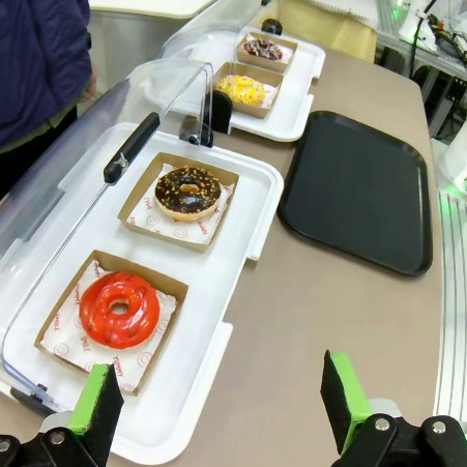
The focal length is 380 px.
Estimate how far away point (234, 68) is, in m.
0.748
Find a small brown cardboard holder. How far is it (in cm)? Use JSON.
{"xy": [110, 263], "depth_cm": 45.5}
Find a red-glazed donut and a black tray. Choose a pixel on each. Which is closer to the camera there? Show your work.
Red-glazed donut: pixel (114, 330), depth ≈ 39.5 cm
Black tray: pixel (355, 192), depth ≈ 58.9 cm
Comparison: 39.5 < 58.9
Answer: red-glazed donut
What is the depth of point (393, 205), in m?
0.581
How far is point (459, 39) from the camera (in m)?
1.293
